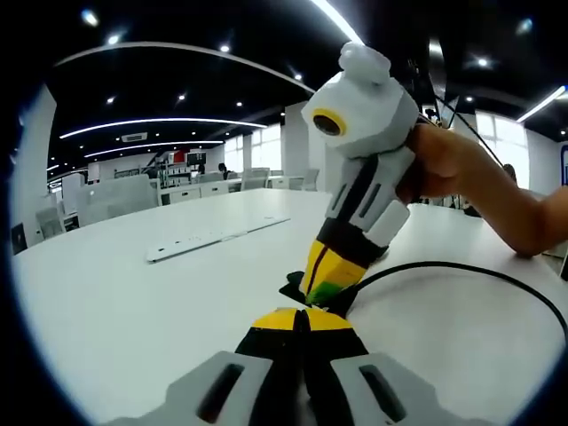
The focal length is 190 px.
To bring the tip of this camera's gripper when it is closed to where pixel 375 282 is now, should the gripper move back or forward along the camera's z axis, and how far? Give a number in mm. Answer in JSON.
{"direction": "forward", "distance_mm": 46}

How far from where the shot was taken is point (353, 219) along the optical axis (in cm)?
12.9

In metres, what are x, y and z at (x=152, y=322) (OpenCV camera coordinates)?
(-0.121, 0.086, 0.103)

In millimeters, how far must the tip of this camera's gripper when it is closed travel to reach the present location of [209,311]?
76

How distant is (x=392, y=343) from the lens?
95 millimetres

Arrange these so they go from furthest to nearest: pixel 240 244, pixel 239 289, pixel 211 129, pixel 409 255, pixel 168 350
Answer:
pixel 211 129
pixel 240 244
pixel 409 255
pixel 239 289
pixel 168 350

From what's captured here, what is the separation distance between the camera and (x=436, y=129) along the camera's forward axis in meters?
0.097

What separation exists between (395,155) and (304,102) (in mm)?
4757

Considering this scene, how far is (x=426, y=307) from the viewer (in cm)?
12.1

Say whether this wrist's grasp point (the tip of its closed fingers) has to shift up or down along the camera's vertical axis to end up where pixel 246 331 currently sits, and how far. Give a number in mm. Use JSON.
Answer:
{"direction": "down", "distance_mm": 31}

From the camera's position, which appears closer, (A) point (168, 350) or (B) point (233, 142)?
(A) point (168, 350)

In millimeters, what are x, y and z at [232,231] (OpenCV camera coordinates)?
(-122, 23, 339)

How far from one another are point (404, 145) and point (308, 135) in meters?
4.435

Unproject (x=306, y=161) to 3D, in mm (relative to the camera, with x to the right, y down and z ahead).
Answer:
(224, -1365, 4278)

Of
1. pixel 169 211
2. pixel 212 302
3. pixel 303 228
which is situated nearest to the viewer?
pixel 212 302

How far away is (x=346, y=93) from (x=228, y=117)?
241.71 inches

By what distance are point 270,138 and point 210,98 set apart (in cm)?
245.6

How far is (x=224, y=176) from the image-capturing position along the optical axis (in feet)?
13.862

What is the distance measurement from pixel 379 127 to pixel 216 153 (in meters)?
6.663

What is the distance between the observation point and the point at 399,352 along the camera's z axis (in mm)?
85

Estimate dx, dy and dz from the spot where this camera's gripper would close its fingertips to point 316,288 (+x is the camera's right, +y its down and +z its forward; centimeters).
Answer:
(1.7, 0.2, 0.9)

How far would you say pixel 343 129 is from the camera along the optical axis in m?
0.117

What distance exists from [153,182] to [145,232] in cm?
165.6

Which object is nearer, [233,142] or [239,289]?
[239,289]

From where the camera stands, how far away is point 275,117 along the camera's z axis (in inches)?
208.40

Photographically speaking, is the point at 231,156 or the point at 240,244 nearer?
the point at 240,244

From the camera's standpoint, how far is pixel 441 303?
11.9cm
